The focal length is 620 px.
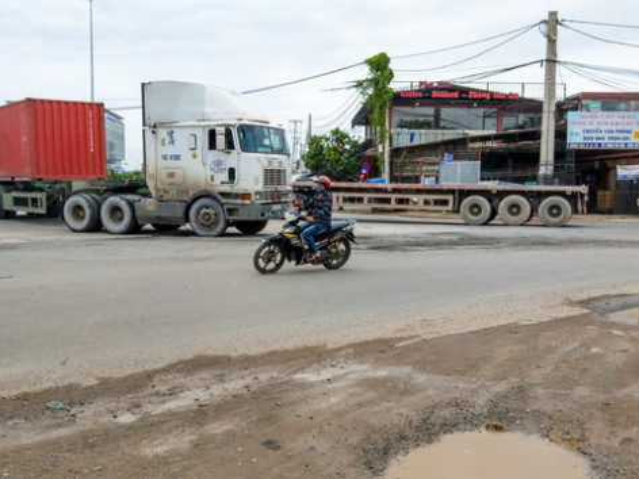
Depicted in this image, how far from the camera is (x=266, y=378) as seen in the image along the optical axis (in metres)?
4.58

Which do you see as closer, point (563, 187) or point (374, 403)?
point (374, 403)

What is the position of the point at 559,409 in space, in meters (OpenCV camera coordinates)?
(1.52, 1.07, 3.93)

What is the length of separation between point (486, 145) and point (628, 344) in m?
25.5

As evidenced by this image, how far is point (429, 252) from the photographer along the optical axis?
12080mm

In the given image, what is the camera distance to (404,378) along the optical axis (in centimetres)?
455

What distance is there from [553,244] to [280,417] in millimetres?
11570

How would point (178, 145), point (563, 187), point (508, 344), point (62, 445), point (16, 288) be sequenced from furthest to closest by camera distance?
point (563, 187), point (178, 145), point (16, 288), point (508, 344), point (62, 445)

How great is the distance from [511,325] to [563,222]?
579 inches

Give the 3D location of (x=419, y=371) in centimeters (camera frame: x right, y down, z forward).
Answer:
(75, 100, 471)

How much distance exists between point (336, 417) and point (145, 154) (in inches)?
498

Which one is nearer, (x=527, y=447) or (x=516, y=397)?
(x=527, y=447)

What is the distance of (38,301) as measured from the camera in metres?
7.17

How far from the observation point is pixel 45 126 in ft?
57.9

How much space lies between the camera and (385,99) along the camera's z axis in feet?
99.8

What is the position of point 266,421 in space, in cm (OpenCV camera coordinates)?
(-32, 109, 373)

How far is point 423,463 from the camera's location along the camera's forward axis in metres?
3.23

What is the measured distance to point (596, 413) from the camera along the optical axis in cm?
387

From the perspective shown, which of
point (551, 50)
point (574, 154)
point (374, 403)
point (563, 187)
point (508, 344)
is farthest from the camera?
point (574, 154)

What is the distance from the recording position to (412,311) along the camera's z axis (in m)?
6.81

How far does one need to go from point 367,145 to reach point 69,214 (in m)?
26.9

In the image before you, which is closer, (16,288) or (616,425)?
(616,425)

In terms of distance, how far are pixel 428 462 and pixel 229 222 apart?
1239cm
